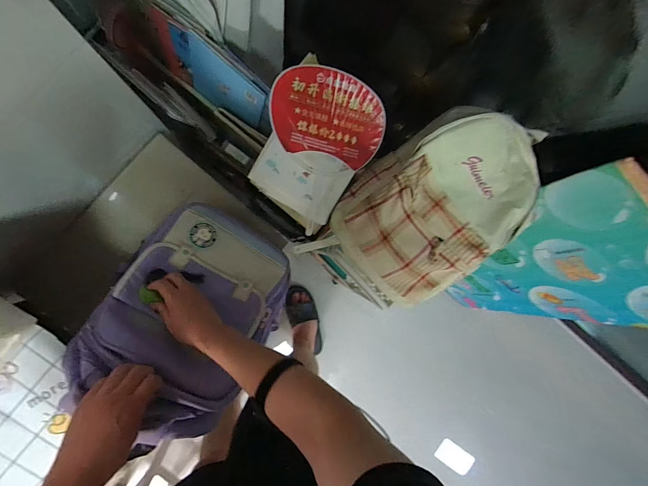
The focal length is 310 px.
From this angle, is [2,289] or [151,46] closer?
[2,289]

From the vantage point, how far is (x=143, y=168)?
737 mm

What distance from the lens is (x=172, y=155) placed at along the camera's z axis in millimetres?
737

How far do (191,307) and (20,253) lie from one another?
1.778ft

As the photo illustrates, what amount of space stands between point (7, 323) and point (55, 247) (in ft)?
1.52

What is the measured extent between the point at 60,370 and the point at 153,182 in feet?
1.46

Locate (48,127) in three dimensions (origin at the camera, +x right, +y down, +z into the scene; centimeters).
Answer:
(-41.5, -17.3, 46.9)

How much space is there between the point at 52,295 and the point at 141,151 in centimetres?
46.7

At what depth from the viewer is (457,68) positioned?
0.84 m

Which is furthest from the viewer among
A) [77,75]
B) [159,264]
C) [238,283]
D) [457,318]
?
[457,318]

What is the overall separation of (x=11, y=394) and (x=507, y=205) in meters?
0.91

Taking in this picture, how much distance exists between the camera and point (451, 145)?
59.9cm

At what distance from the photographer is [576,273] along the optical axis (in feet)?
2.52

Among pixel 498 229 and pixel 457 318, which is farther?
pixel 457 318

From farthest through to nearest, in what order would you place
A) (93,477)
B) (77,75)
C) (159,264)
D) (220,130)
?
(220,130) > (159,264) > (77,75) > (93,477)

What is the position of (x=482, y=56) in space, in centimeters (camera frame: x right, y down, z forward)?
(38.6, -45.1, 77.1)

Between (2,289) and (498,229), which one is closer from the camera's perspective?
(498,229)

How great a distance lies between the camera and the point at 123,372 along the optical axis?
0.42 meters

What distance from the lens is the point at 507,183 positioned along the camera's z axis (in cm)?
64.4

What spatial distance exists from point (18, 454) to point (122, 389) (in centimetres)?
23.6

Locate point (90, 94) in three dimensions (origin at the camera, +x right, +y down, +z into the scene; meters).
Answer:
(-0.364, -0.232, 0.489)

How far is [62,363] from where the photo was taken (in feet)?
1.49

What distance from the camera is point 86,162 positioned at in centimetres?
59.0
